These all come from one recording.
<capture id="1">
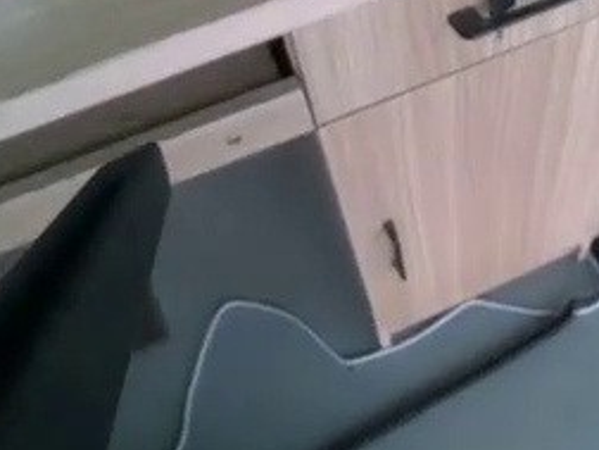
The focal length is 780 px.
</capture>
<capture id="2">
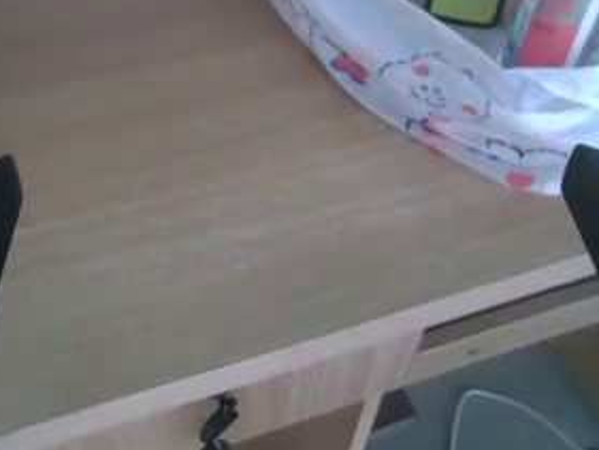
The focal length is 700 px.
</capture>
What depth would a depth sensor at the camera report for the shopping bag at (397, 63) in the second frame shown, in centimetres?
45.1 centimetres or so.
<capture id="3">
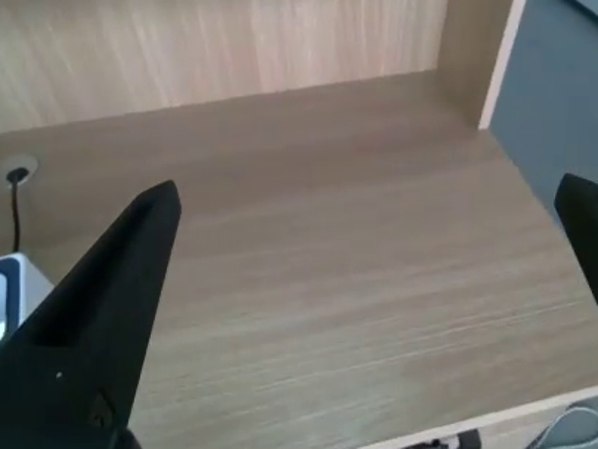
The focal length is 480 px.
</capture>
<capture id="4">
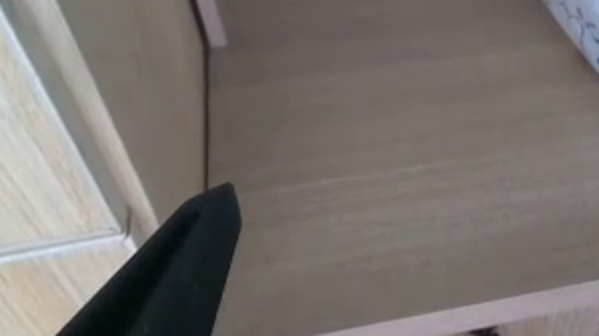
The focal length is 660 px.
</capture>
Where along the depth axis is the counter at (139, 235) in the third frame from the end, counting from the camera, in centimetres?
That's 42.4 centimetres.
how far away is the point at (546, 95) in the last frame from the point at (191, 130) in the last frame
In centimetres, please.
The distance is about 27.8 centimetres.
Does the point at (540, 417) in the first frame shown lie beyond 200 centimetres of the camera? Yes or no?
No
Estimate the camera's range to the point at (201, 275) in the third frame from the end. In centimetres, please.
The camera is 41.0 centimetres from the point at (201, 275) in the third frame from the end.
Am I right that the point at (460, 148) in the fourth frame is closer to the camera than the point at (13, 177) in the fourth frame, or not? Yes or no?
No
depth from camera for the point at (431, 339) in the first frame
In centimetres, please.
Roughly 111.1 centimetres.
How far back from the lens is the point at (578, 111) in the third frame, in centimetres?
About 173.3 centimetres.
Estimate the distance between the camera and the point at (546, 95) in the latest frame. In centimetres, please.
52.0 centimetres from the camera.
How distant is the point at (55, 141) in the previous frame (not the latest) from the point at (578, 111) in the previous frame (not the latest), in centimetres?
roughly 178.0 centimetres
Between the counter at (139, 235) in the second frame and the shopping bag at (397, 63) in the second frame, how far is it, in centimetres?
Just about 19.6 centimetres.
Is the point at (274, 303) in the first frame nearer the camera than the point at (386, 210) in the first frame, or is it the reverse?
Closer: the point at (386, 210) in the first frame
